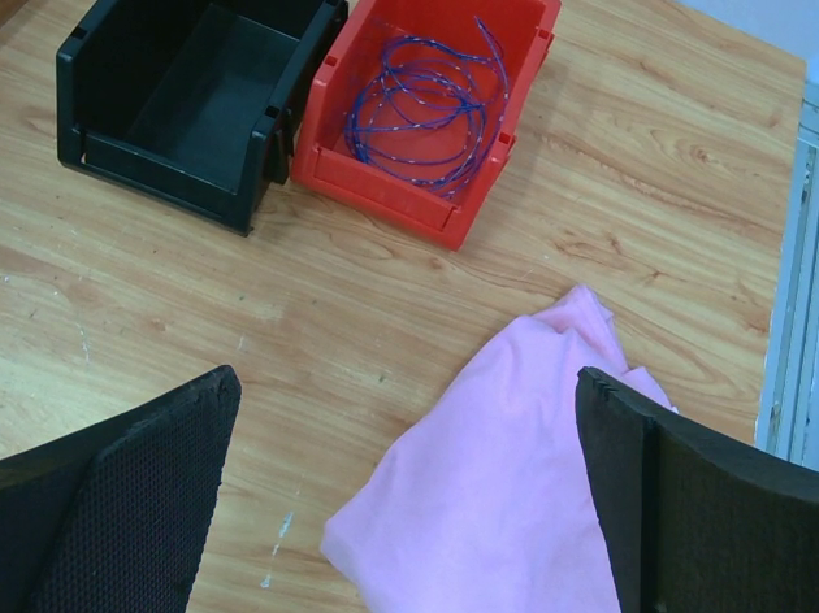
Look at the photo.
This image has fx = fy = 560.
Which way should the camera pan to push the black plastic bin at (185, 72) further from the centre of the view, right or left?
right
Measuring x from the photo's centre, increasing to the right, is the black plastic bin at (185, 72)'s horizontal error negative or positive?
negative
